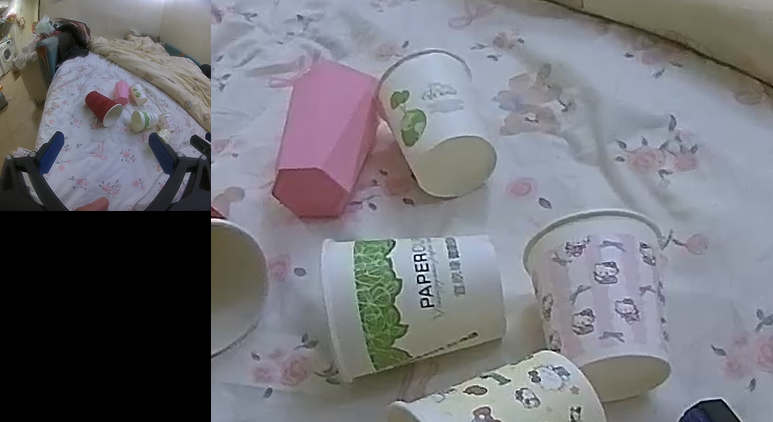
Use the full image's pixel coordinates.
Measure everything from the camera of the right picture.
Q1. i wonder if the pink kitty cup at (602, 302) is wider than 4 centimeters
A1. yes

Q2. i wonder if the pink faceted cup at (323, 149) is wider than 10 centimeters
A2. no

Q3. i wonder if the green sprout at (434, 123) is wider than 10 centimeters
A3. no

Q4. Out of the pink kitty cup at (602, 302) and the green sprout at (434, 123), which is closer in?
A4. the pink kitty cup

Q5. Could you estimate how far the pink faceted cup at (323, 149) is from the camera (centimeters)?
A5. 40.3 centimeters

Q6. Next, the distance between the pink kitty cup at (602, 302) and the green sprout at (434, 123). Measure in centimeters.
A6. 17.1 centimeters

